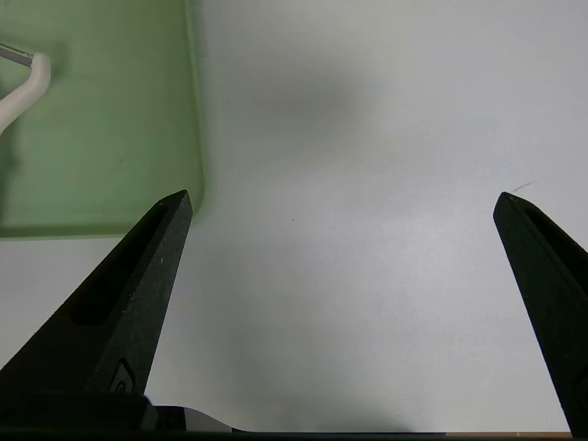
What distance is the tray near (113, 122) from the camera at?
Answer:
10.3 in
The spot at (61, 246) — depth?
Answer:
11.1 in
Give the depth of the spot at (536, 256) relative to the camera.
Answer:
3.9 in
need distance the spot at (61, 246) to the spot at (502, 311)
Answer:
12.2 in
